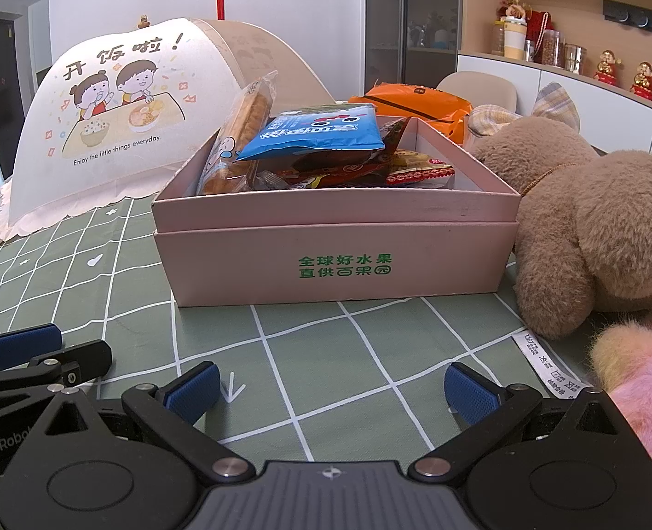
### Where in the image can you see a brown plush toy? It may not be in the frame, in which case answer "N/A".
604,218

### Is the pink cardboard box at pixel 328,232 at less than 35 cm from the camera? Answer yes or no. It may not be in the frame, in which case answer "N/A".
Yes

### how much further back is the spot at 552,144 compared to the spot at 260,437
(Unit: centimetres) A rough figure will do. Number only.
7

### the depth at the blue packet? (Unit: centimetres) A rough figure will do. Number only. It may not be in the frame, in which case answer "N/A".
21

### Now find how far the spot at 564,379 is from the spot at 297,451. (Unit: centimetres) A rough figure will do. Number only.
14

